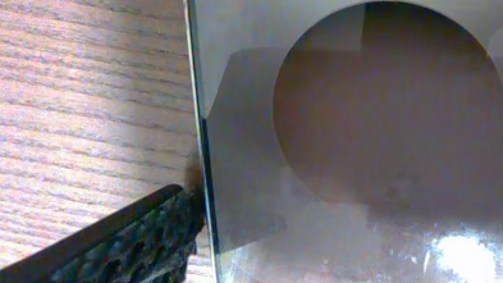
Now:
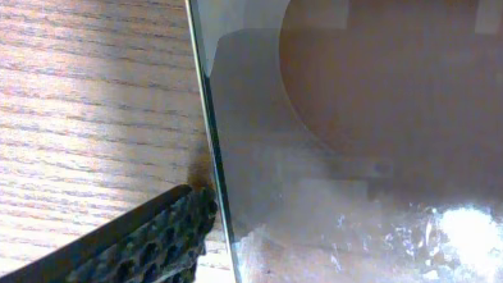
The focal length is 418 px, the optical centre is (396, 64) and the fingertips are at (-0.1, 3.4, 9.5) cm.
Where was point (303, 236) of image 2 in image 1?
[293, 255]
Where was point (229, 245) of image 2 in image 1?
[217, 260]
